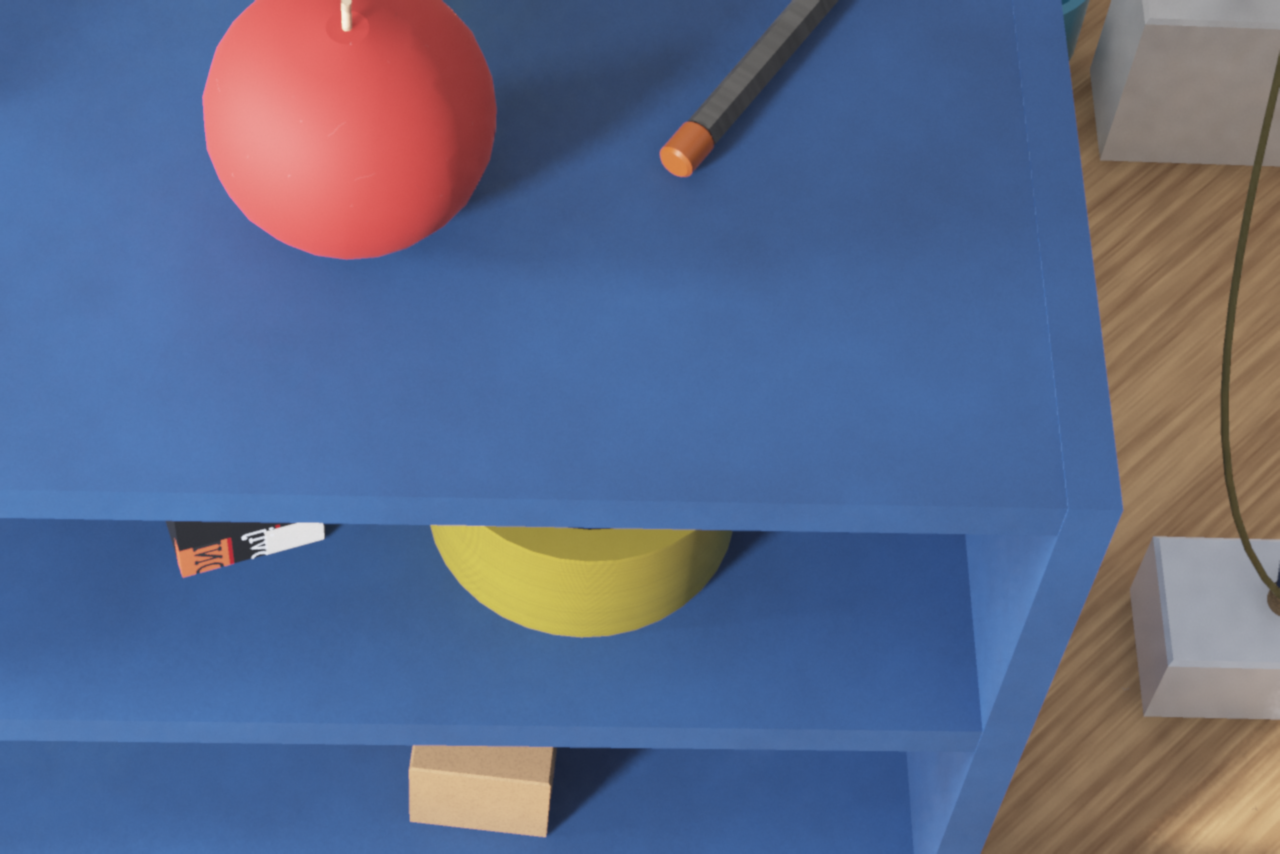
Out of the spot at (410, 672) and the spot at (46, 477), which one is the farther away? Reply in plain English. The spot at (410, 672) is deeper.
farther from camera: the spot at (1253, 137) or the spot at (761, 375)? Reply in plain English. The spot at (1253, 137), I'd say.
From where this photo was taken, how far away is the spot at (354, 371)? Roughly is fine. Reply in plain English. Close to 76 cm.
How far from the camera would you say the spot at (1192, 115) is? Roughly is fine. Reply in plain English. The spot at (1192, 115) sits about 131 cm away.
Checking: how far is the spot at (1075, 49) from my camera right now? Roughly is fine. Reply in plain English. Close to 138 cm.
